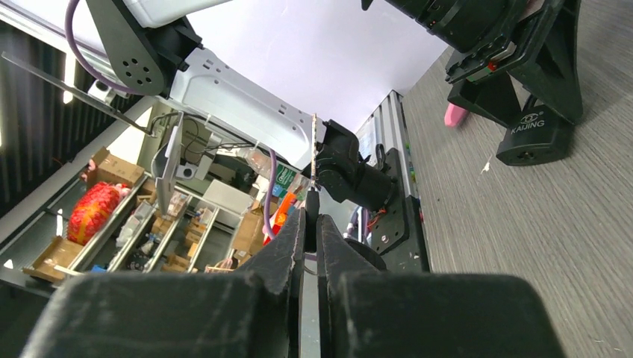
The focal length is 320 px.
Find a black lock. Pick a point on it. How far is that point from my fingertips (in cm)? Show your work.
Where the fingertips would meet: pixel (311, 216), depth ~ 14.9 cm
Black lock: pixel (534, 145), depth ~ 27.6 cm
Ahead = object depth - fingertip depth = 27.6 - 14.9 = 12.7 cm
Right of the fingertips ~ 19.0 cm
Down from the fingertips ~ -4.7 cm
Straight-line distance = sqrt(ahead**2 + right**2 + down**2) = sqrt(12.7**2 + 19.0**2 + (-4.7)**2) = 23.3 cm
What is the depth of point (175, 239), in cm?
403.2
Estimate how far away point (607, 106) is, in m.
0.262
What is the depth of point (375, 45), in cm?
66.6
